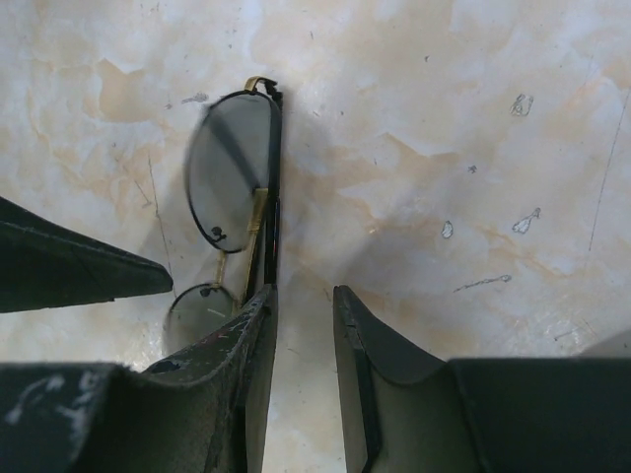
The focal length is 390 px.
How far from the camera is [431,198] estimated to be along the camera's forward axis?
139 mm

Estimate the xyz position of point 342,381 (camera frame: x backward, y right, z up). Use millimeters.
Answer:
(-107, 8, -40)

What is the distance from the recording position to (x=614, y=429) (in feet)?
0.100

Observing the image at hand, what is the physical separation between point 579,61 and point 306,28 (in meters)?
0.095

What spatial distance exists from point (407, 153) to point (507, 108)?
3.5 centimetres

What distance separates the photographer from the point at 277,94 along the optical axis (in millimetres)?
156

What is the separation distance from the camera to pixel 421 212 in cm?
14.0

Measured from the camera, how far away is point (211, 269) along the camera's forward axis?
0.579 ft

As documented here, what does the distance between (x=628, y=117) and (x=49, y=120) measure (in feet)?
0.845

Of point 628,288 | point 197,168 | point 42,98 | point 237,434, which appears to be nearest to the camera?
point 237,434

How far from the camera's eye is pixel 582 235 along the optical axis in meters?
0.122

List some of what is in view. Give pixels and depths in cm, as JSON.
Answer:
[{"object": "sunglasses", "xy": [232, 172], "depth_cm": 16.8}]

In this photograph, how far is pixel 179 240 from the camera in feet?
0.597

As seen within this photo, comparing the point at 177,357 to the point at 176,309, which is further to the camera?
the point at 176,309

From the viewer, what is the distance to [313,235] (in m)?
0.157

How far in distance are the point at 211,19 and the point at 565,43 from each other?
136mm

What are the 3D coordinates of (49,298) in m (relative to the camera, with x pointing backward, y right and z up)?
(-0.140, -0.097, -0.021)

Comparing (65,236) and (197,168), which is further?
(197,168)
